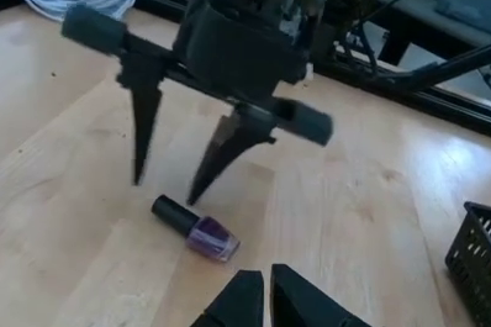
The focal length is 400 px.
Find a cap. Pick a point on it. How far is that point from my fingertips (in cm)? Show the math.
Where the fingertips would meet: pixel (264, 278), depth: about 11.0 cm
Cap: pixel (170, 210), depth: about 27.0 cm
Ahead = object depth - fingertip depth = 27.0 - 11.0 = 16.0 cm
Right of the fingertips: about -4.8 cm
Down from the fingertips: about -1.8 cm
Total distance = sqrt(ahead^2 + right^2 + down^2) = sqrt(16.0^2 + (-4.8)^2 + (-1.8)^2) = 16.8 cm
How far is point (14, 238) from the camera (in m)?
0.234
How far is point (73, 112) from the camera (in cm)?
34.5
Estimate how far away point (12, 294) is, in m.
0.209
